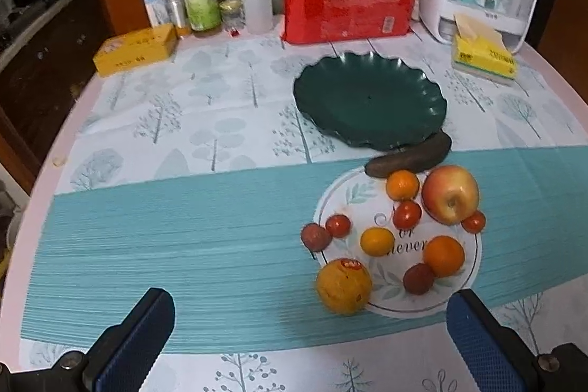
If you number the objects in this photo along a horizontal line so that the large yellow-orange fruit seen at (345, 283) gets a larger number than the red-yellow apple, do you start counting from the right or left? -> right
In the picture, is moving to the red-yellow apple from the centre a move away from or towards the right edge? -> towards
If objects in the photo were listed from top to bottom, which of the red-yellow apple or the large yellow-orange fruit seen at (345, 283) would come later? -> the large yellow-orange fruit
Sweeping upward from the bottom border of the picture, would the red-yellow apple be reached before the large yellow-orange fruit seen at (345, 283)? -> no
